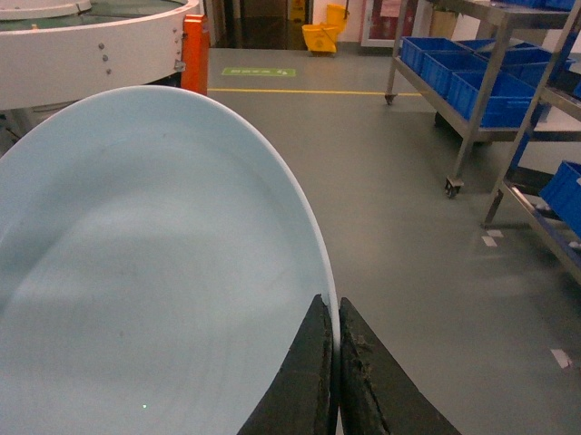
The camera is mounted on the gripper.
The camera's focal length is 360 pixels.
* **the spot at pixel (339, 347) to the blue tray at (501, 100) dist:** 196 cm
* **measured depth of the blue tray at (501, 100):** 168 cm
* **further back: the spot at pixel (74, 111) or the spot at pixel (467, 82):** The spot at pixel (467, 82)
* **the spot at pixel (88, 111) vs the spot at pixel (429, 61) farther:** The spot at pixel (429, 61)
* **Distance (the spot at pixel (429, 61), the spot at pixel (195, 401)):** 257 cm
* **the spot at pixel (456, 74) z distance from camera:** 197 cm
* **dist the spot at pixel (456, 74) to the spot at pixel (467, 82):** 15 cm
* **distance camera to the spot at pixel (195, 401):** 11 cm
